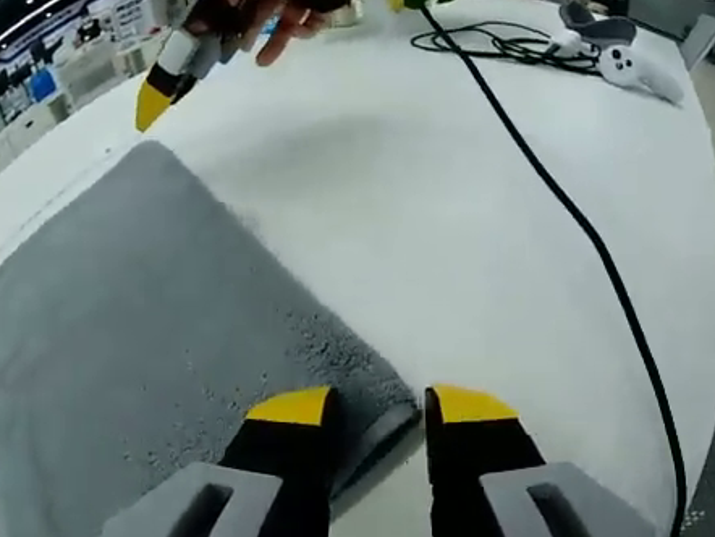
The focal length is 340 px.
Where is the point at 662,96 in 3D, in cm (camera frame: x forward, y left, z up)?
(28.5, -41.8, 23.0)

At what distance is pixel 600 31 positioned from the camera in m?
0.369

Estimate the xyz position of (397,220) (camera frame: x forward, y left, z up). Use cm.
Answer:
(19.3, -2.2, 2.7)

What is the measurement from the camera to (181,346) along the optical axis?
5.78 inches

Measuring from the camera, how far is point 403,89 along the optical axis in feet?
1.054

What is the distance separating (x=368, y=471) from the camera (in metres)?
0.110

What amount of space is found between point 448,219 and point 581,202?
9.2 cm

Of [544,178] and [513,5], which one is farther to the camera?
[513,5]

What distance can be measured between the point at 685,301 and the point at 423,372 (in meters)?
0.153

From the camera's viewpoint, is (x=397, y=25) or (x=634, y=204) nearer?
(x=634, y=204)

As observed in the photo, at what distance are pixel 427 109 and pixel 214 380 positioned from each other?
10.86 inches

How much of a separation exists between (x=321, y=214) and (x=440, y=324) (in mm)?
101

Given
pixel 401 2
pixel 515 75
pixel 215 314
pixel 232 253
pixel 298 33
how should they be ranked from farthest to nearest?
pixel 401 2 > pixel 515 75 > pixel 298 33 > pixel 232 253 > pixel 215 314

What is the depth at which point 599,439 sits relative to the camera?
98 mm

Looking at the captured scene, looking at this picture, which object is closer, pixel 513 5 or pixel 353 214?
pixel 353 214

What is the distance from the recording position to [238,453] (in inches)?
2.94

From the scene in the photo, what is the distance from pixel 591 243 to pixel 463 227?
0.077m

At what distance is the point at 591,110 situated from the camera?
0.871ft

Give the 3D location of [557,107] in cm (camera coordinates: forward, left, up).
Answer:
(27.2, -19.7, 15.8)

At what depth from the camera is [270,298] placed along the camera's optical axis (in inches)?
6.30

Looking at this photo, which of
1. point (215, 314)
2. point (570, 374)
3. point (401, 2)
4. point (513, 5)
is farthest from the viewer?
point (513, 5)

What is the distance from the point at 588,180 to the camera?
0.196 meters

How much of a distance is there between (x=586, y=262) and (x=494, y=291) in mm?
58
